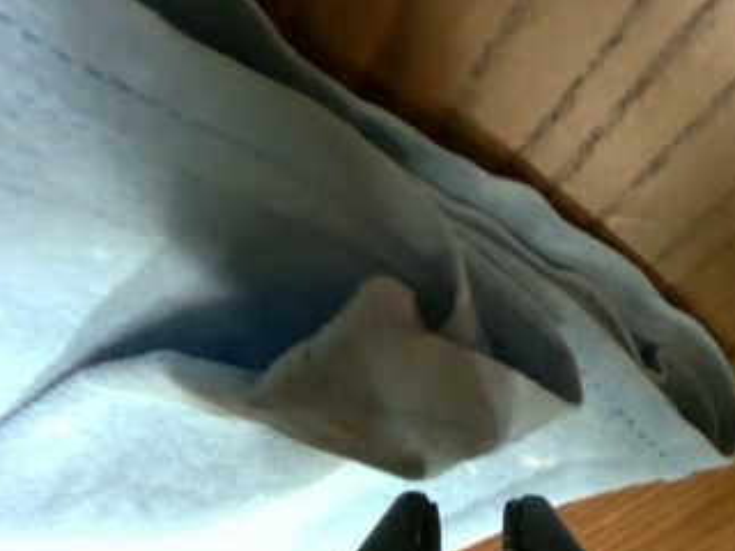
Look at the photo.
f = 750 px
Pixel (439, 226) is at a depth of 4.0 inches.
The depth of pixel (554, 315) is 4.4 inches.
The distance from the camera to pixel (676, 193) is 4.1 inches.
Measured from the camera, pixel (511, 393) is 4.5 inches away.
Pixel (639, 295) sits 4.5 inches from the camera.
Measured from the camera, pixel (653, 145) is 3.9 inches away.
The vector from pixel (639, 295) to pixel (511, 393) has a length of 1.0 inches.
